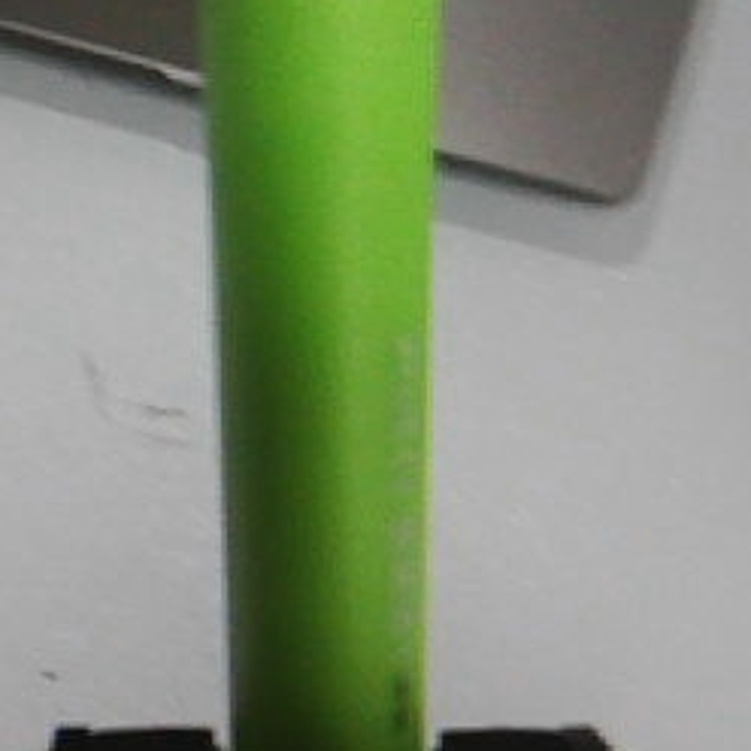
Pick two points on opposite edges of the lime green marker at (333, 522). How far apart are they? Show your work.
True size: about 1.3 cm
Edge pixels: (228, 522), (425, 522)
Size in the image = 425 - 228 = 197 px
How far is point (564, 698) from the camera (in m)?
0.319
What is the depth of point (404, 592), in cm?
9.9
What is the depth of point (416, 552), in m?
0.100
